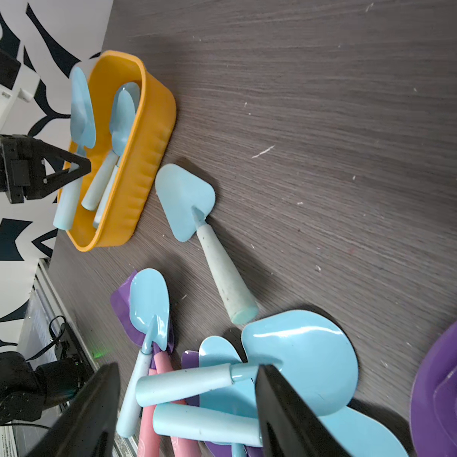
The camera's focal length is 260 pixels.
Query: For a straight-on approach to the pink handle near (148, 440), what lateral and vertical repositioning does the gripper need first? (Unit: centimetres) Just the number. Use signs: + is right and down.
Result: (-5.0, +23.6)
Query: Robot self-check: advance 80 centimeters in gripper direction; still short of the yellow box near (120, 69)? (Y/N)
Result: N.
Query: Could you work out how far sideways the hand needs to shift to line up with the pale blue handle near (178, 384)? (Unit: centimetres) Just the number. Use signs: + is right.
Result: -1.4
Query: The yellow box is the target. How far do I shift sideways and vertically to align? (Unit: centimetres) Just the number. Positive means right and down.
Result: (-10.3, -11.6)
Query: Measured only along the gripper's pointing direction, how far away from the fingertips is the pale blue handle near (178, 384)? (Unit: centimetres) Just the number.
Result: 9.3
Query: In the wrist camera, up or down from the end effector centerline, how far is the pale blue handle near (178, 384)? (Unit: centimetres) Just the number. Count down as positive.
Result: +14.2
Query: how far forward must the claw go to be level with the pink handle near (148, 440)
(Unit: centimetres) Just the number.
Result: 9.6
